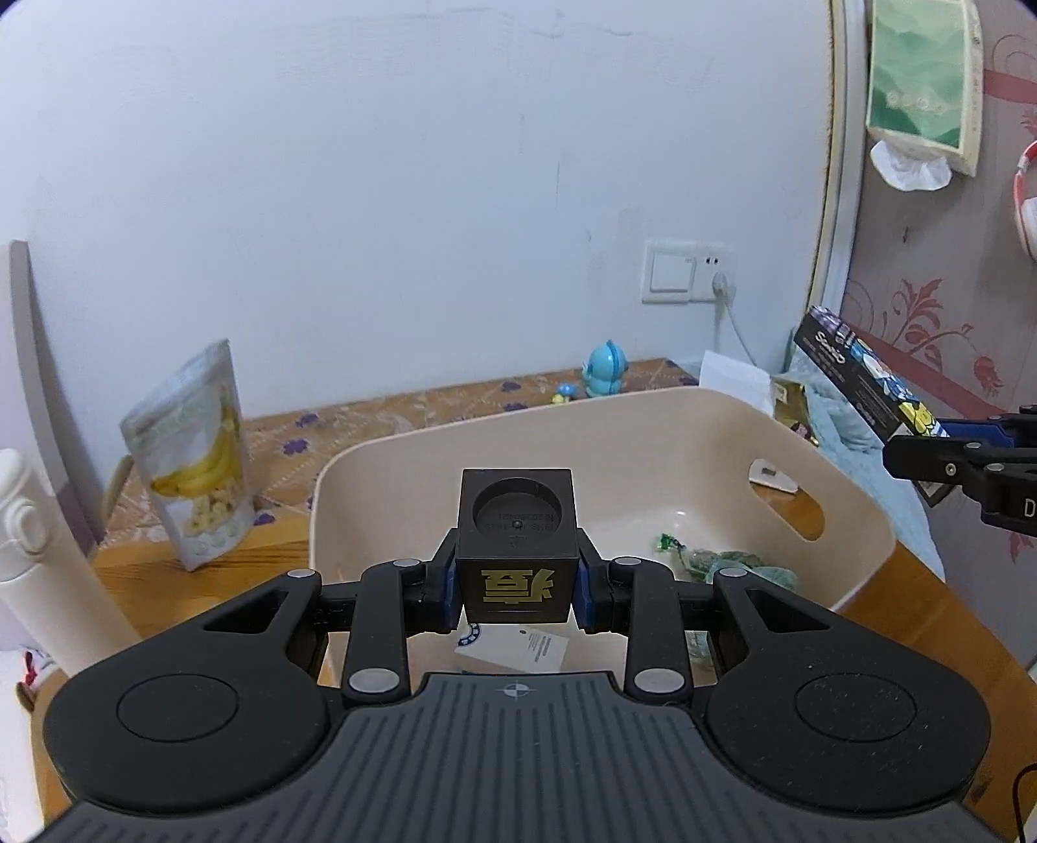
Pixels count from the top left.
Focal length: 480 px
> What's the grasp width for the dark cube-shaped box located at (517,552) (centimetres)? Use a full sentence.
Width-wise, the dark cube-shaped box located at (517,552) comes in at 3.0 centimetres.
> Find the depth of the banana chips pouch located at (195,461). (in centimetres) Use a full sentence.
Looking through the camera, the banana chips pouch located at (195,461) is about 30.3 centimetres away.
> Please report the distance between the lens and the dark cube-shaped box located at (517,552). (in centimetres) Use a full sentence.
The depth of the dark cube-shaped box located at (517,552) is 11.4 centimetres.
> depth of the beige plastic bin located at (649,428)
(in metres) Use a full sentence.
Looking through the camera, the beige plastic bin located at (649,428) is about 0.353 metres away.
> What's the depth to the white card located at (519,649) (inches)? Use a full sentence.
The white card located at (519,649) appears at a camera distance of 9.7 inches.
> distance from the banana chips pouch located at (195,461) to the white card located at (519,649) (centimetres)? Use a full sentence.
The distance from the banana chips pouch located at (195,461) to the white card located at (519,649) is 26.6 centimetres.
